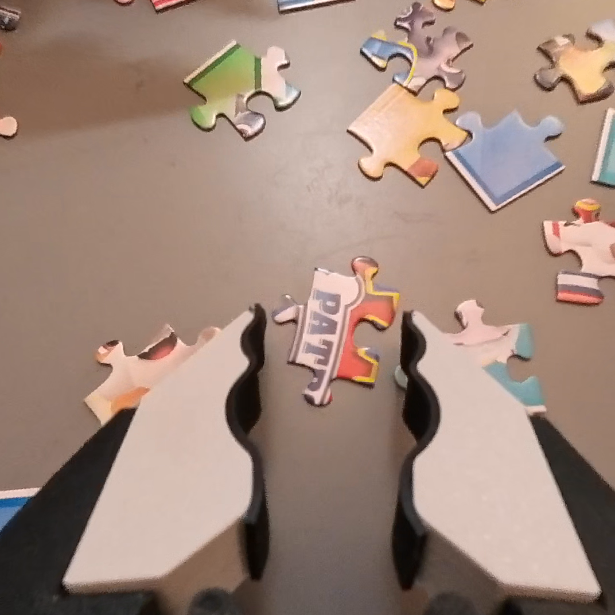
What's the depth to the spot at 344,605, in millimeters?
Roughly 135 mm.
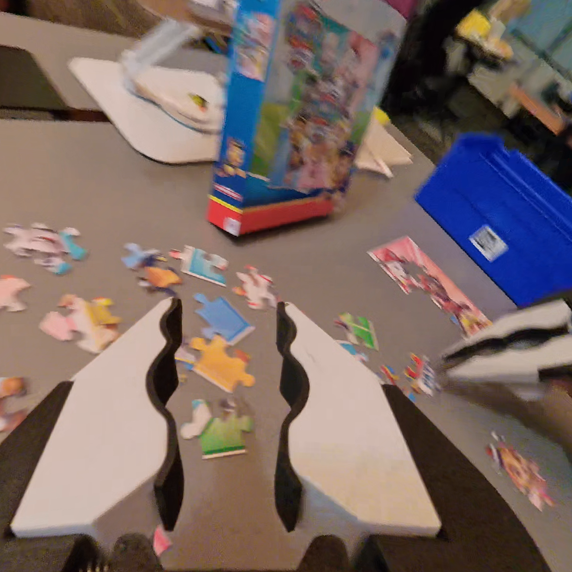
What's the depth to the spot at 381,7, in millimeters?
Roughly 367 mm.
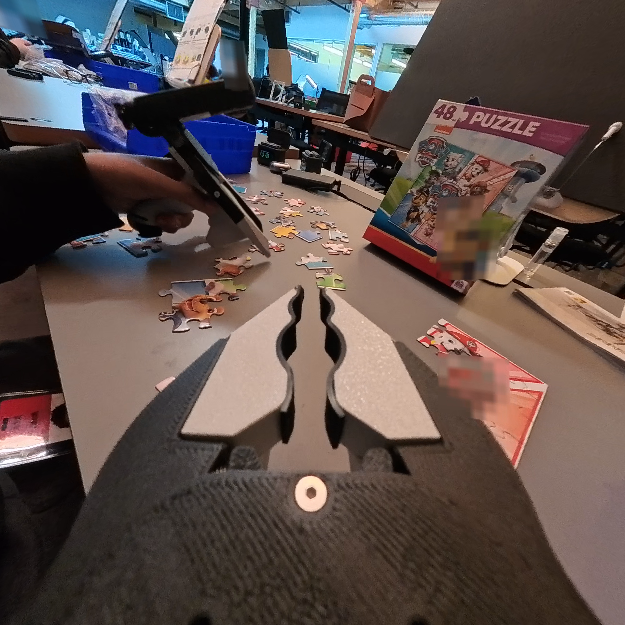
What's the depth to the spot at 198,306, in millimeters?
Roughly 260 mm.
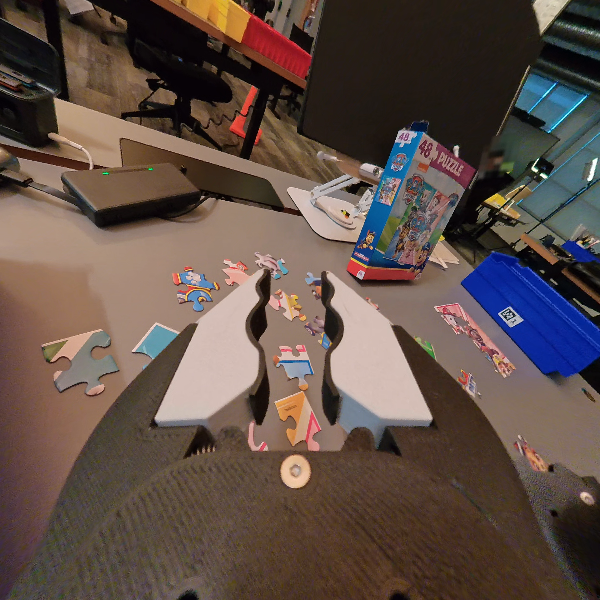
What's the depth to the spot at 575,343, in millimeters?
Roughly 499 mm.
